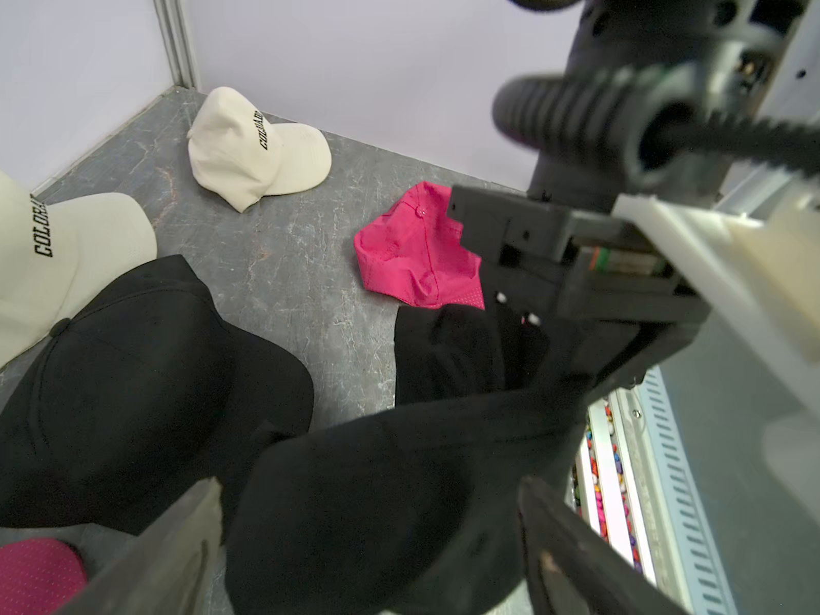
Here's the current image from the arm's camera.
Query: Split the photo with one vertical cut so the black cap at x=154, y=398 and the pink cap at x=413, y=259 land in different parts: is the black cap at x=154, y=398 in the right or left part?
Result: Left
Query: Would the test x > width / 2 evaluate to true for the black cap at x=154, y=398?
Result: No
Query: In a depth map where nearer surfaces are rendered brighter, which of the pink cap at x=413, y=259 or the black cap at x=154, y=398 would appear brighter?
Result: The black cap
